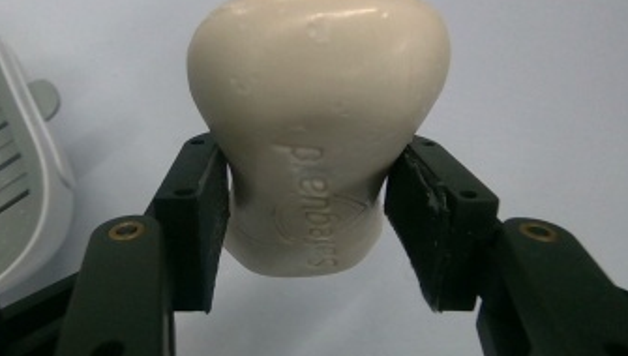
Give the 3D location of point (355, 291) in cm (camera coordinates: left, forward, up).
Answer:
(-2.0, 20.3, -5.6)

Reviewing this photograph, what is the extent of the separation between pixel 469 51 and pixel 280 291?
0.182m

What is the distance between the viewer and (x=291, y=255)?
0.106 metres

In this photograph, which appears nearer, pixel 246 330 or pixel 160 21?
pixel 246 330

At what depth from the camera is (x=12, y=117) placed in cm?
15.1

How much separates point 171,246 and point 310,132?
0.117 ft

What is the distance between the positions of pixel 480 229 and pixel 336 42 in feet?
0.145

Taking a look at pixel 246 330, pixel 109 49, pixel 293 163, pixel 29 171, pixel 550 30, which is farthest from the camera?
pixel 550 30

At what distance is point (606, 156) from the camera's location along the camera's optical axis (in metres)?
0.248

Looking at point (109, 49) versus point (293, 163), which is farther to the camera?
point (109, 49)

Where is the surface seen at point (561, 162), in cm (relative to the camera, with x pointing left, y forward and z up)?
(-14.1, 24.2, 0.9)

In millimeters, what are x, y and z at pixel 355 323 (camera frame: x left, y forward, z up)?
(-20, 199, -70)

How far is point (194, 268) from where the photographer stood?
7.9cm

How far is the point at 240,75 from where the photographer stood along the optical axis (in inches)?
2.97

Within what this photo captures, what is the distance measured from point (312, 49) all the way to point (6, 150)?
0.156m

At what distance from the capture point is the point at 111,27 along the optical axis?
228mm

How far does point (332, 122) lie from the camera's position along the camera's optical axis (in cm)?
8.1

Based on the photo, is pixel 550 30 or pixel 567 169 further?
pixel 550 30

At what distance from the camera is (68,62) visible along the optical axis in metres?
0.217

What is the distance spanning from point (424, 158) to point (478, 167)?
0.153 meters

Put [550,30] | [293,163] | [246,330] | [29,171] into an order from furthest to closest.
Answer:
1. [550,30]
2. [246,330]
3. [29,171]
4. [293,163]

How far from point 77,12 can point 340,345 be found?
9.25 inches

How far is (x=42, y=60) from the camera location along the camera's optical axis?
215mm
